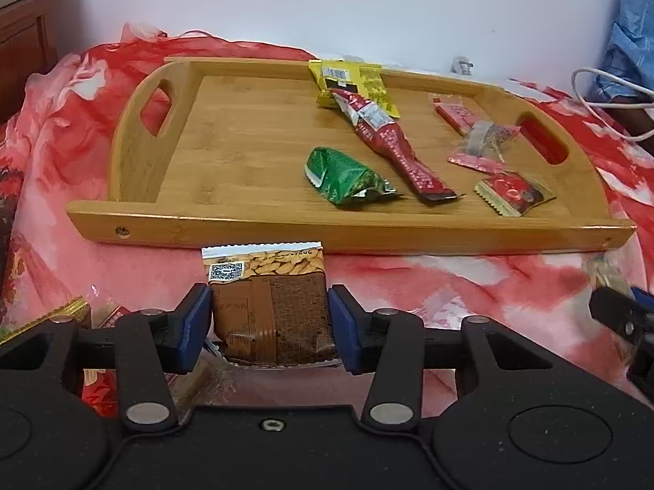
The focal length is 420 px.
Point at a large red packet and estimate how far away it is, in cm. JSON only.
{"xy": [372, 122], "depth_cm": 30.7}
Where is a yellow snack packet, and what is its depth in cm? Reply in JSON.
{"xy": [356, 77], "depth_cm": 38.3}
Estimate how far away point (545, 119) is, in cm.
32.4
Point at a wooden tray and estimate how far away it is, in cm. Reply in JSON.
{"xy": [220, 175], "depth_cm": 27.0}
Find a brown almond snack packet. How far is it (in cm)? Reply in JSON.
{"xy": [269, 290], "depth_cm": 13.4}
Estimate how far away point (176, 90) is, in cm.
34.8
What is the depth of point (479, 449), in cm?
4.8
